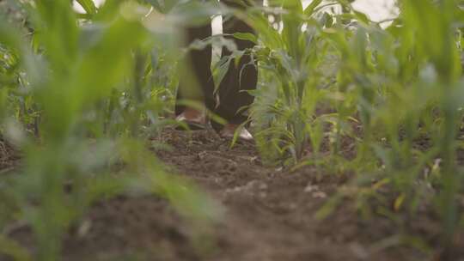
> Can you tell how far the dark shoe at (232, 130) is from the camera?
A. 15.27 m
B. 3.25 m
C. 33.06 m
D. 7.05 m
B
